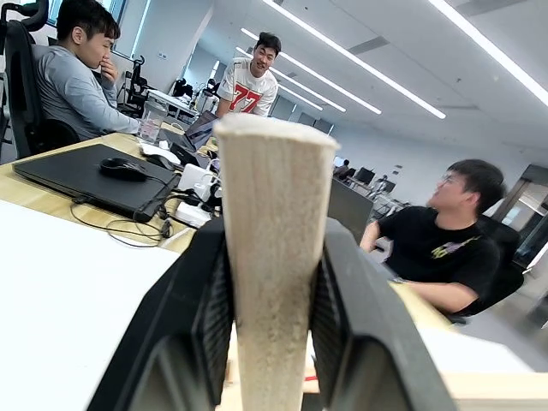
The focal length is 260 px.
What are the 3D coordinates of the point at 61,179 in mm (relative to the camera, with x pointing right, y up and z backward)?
(-431, 67, -526)

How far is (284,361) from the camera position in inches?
3.26

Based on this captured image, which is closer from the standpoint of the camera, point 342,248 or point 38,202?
point 342,248

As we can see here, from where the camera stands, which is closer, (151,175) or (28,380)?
(28,380)

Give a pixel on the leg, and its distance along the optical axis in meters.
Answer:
[274,257], 0.065 meters

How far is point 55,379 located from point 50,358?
0.98 inches

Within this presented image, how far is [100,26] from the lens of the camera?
1050 mm

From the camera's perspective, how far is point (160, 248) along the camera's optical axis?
495 millimetres

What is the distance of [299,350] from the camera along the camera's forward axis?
0.080m

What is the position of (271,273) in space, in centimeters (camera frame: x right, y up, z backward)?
(-0.1, -1.6, -6.7)

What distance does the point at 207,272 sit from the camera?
62mm

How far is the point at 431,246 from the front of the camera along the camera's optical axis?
1.114 metres

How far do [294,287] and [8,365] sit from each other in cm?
31.8

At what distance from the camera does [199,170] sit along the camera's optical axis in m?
0.751

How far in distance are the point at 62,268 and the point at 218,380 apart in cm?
40.2

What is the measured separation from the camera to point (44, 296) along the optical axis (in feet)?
1.005

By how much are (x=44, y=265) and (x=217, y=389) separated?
40.6 cm

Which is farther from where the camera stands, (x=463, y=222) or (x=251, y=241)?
(x=463, y=222)
